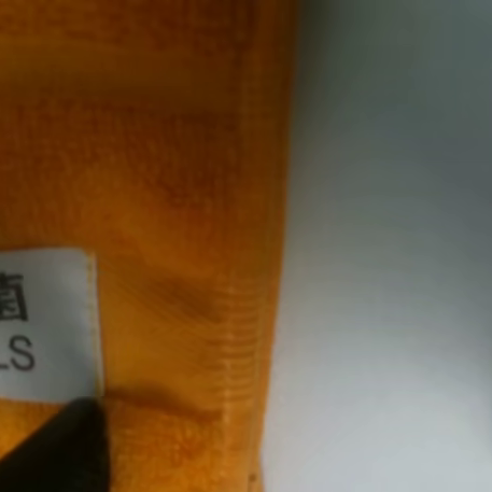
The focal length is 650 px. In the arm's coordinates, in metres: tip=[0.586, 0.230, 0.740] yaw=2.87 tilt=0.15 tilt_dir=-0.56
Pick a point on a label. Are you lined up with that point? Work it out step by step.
Label: at (17, 311)
Where the gripper would land: (305, 421)
Gap right in the image ≈ -0.047 m
Gap up in the image ≈ 0.026 m
Image right, in the arm's axes = (cos(yaw), sin(yaw)) = (cos(2.87), sin(2.87)) = (-0.963, 0.268)
Image up, in the arm's axes = (-sin(yaw), cos(yaw)) = (-0.268, -0.963)
Move = gap right × image right + gap up × image up = -0.047 × (-0.963, 0.268) + 0.026 × (-0.268, -0.963) = (0.038, -0.038) m
New position = tip + move = (0.586, 0.230) + (0.038, -0.038) = (0.624, 0.192) m
Length of the move = √(0.038² + (-0.038)²) = 0.054 m
Lined up (within 0.02 m)? 0.054 ≥ 0.02, so no
